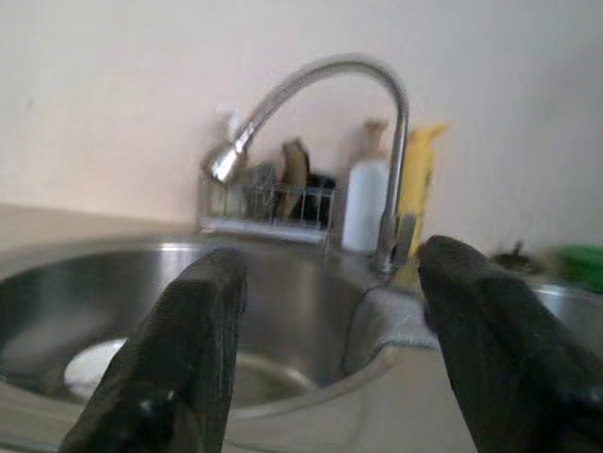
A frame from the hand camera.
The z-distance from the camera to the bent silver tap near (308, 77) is 503 mm.
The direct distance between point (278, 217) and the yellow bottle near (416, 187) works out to 198 mm.
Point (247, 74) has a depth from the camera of 616 mm.
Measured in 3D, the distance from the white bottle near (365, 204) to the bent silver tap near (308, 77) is 186 mm.
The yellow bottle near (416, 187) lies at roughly 553 mm from the camera.
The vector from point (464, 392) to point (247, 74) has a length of 608 mm.
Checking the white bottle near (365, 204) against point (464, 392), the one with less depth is point (464, 392).
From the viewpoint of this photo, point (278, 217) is 597 mm away.
